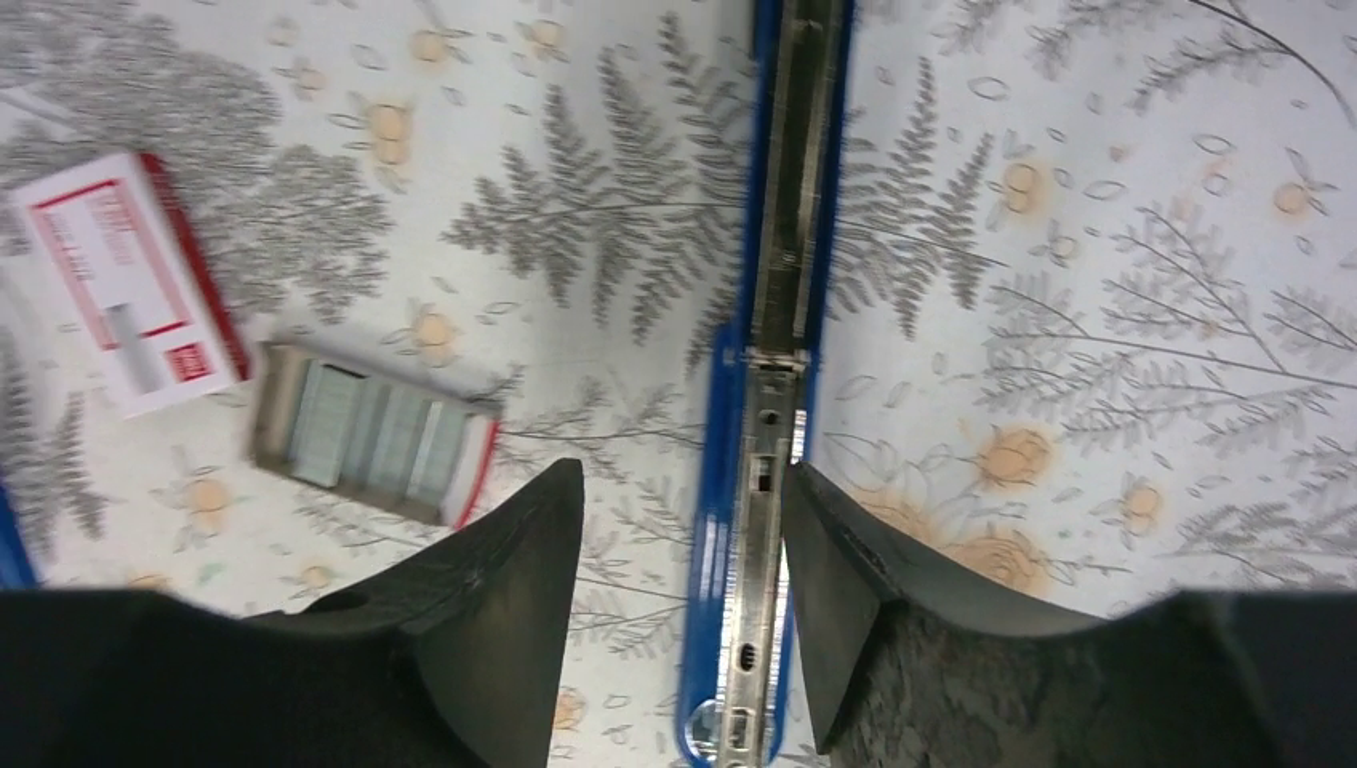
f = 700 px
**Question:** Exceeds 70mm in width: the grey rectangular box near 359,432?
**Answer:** no

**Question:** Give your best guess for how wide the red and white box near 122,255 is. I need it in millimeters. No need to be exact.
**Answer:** From the image, the width of the red and white box near 122,255 is estimated at 39mm.

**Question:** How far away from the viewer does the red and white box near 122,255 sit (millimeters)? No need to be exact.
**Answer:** From where the picture was taken, the red and white box near 122,255 is about 192mm away.

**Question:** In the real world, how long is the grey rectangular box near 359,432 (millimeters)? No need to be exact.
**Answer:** A ruler laid along the grey rectangular box near 359,432 would read about 67mm.

